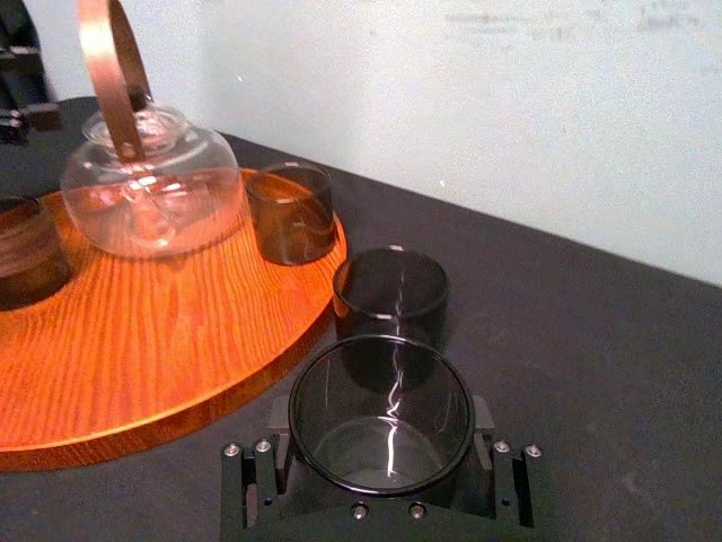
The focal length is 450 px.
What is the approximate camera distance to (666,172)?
32.2 centimetres

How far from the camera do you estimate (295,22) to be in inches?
17.91

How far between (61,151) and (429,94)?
18.88 inches

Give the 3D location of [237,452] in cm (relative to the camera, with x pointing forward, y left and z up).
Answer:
(15.2, 4.3, -6.0)

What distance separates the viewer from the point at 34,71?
0.373 metres

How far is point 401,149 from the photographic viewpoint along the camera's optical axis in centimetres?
45.2

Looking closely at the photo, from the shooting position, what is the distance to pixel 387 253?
0.893 feet

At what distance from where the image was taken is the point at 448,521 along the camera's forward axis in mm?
125

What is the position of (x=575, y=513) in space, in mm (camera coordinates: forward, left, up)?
(198, -96, -106)

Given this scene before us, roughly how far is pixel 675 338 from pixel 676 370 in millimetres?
30

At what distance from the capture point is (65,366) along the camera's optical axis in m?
0.270

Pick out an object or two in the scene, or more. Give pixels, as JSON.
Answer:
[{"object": "glass", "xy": [382, 410]}]

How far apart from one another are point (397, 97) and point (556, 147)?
0.510 feet

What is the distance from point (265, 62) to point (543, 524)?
1.702ft

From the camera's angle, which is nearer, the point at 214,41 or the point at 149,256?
the point at 149,256

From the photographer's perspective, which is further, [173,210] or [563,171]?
[563,171]

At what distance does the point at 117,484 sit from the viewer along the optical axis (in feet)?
0.702

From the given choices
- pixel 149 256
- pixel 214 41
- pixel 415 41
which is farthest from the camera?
pixel 214 41
